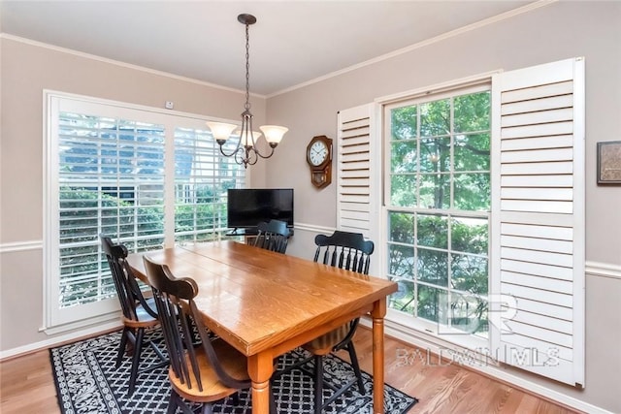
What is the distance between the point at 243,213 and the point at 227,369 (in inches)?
88.6

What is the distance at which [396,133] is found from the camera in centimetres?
293

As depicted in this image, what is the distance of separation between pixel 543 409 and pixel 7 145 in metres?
4.33

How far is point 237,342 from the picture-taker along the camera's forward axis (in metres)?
1.17

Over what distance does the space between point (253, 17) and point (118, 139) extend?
1.78m

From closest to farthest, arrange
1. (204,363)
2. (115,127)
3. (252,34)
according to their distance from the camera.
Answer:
1. (204,363)
2. (252,34)
3. (115,127)

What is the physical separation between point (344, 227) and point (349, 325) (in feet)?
4.35

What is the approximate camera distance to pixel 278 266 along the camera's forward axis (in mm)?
2189

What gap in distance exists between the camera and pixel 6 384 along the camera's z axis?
2.21m

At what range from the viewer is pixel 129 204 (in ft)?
10.1

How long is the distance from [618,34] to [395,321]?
8.28 feet

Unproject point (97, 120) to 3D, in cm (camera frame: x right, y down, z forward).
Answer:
(-197, -80, 289)

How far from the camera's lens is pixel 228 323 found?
4.22ft

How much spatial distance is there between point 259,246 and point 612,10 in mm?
2908

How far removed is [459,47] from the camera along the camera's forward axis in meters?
2.40

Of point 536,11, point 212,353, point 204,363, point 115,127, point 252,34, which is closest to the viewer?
point 212,353

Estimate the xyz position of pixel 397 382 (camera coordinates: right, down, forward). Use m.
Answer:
(0.62, 1.26, 2.23)

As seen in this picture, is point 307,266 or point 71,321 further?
point 71,321

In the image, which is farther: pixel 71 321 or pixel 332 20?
pixel 71 321

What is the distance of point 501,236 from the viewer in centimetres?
218

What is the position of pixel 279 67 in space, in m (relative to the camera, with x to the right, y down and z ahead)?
(-0.31, -1.42, 3.17)

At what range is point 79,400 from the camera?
6.62 ft

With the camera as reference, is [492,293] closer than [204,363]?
No
